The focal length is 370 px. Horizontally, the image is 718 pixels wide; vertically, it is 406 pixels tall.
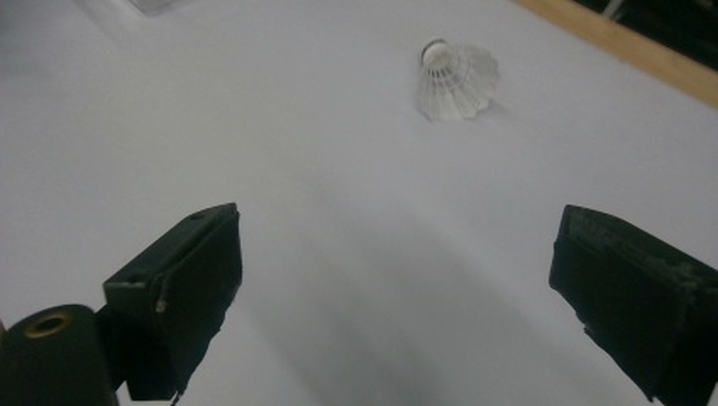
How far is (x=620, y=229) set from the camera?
75mm

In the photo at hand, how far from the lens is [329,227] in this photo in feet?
0.807

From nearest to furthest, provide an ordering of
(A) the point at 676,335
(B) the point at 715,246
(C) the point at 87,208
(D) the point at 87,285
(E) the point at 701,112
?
(A) the point at 676,335, (D) the point at 87,285, (C) the point at 87,208, (B) the point at 715,246, (E) the point at 701,112

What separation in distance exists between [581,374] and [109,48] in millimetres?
432

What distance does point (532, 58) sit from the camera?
364mm

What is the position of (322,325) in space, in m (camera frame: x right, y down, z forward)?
(-0.021, 0.071, 0.212)

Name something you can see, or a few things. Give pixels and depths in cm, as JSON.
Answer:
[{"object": "shuttlecock", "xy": [456, 80], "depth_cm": 32.7}]

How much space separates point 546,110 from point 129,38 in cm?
37.8

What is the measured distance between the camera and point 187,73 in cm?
31.1

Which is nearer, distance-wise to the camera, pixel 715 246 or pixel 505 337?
pixel 505 337

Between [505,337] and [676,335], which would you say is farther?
[505,337]

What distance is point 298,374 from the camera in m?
0.197

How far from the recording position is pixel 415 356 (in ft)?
0.681

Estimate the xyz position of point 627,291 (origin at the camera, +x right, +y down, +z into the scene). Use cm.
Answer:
(5.1, 1.7, 6.9)

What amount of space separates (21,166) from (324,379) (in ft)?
0.821

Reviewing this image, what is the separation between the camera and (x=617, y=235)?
72 millimetres

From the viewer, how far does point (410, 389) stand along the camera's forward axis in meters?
0.198

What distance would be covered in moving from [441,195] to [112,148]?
0.240 metres
